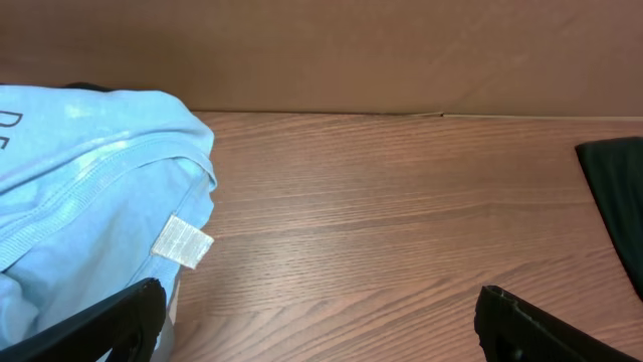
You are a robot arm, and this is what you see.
* **the small white tag located at (182, 245) width, estimated (cm):** 3
* **point-to-point distance the small white tag located at (182, 245)–the blue cloth located at (105, 166) (cm):** 7
